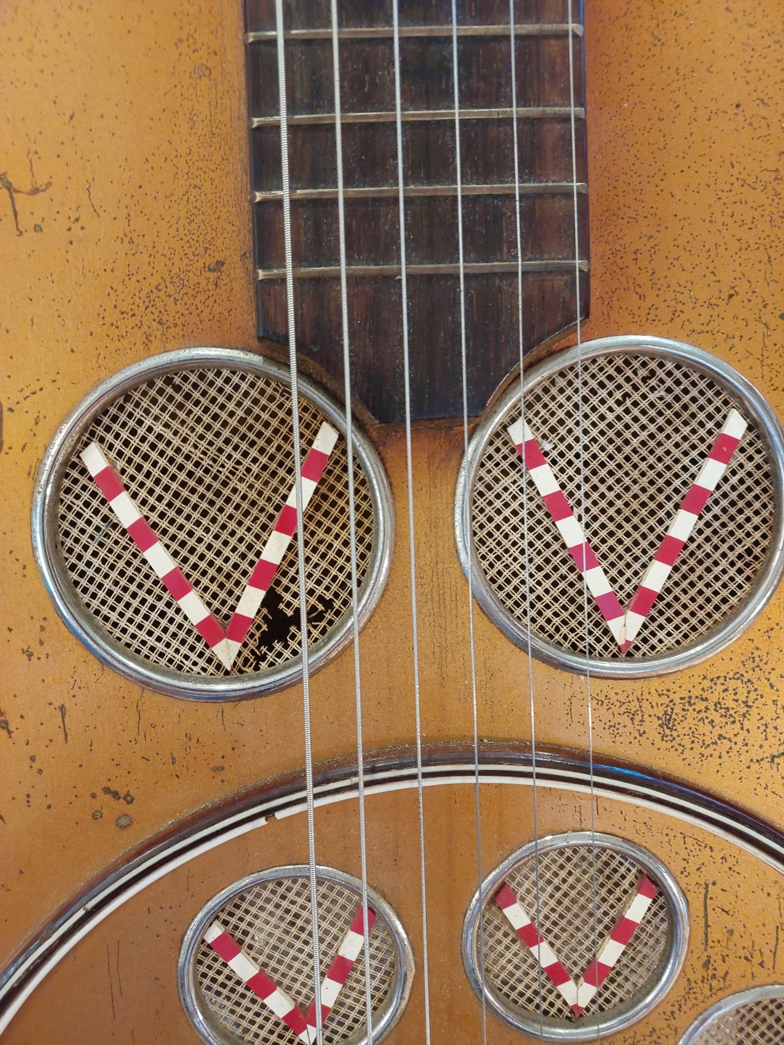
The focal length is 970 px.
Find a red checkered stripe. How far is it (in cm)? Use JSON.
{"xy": [278, 540], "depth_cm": 15.8}
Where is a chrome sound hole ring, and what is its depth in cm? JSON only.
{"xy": [155, 665], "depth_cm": 16.1}
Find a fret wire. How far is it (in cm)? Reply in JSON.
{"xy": [427, 31], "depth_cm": 15.0}
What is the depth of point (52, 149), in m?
0.153
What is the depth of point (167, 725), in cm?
16.1
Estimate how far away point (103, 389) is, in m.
0.156
